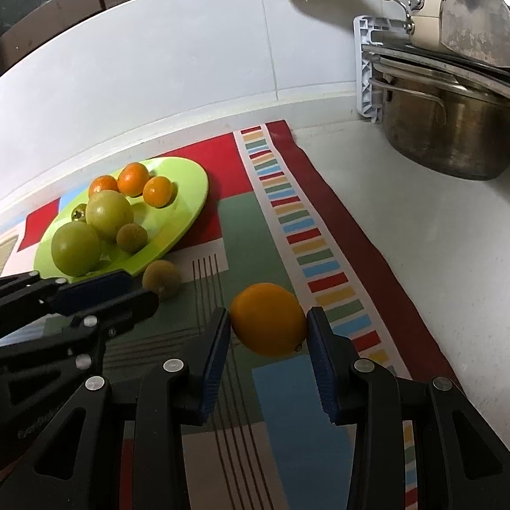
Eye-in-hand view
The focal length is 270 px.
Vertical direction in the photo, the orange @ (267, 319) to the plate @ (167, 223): up.
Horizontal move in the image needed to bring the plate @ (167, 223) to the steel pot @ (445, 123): right.
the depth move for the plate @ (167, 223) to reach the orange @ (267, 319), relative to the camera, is closer
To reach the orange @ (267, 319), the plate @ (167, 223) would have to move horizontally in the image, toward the right.
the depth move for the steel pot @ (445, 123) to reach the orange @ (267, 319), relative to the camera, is closer
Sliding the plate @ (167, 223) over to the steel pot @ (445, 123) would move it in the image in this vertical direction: up.
